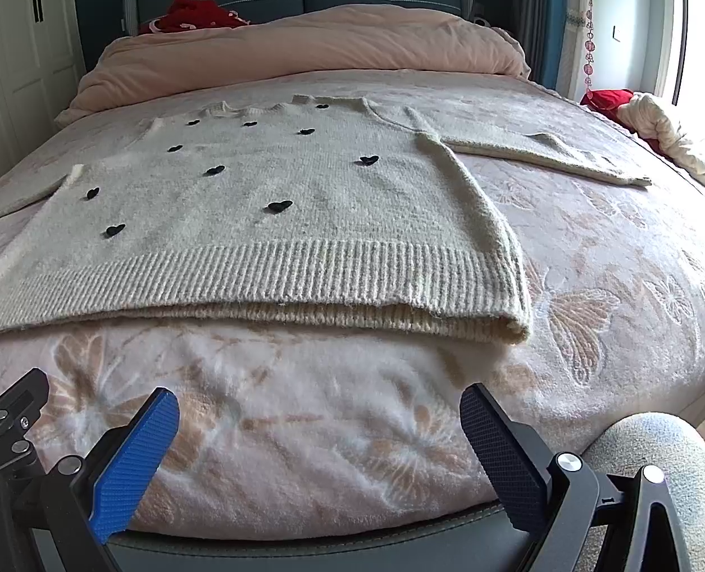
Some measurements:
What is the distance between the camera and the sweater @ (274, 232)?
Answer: 268 mm
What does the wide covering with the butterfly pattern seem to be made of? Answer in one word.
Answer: fabric
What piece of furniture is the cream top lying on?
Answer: a bed
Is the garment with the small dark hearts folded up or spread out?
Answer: spread out
